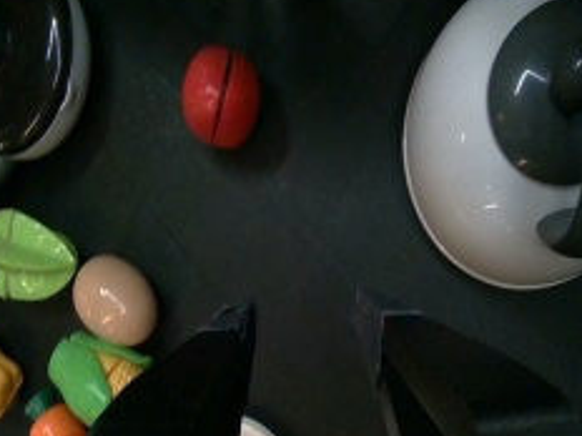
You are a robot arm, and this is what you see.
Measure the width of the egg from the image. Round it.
5 centimetres
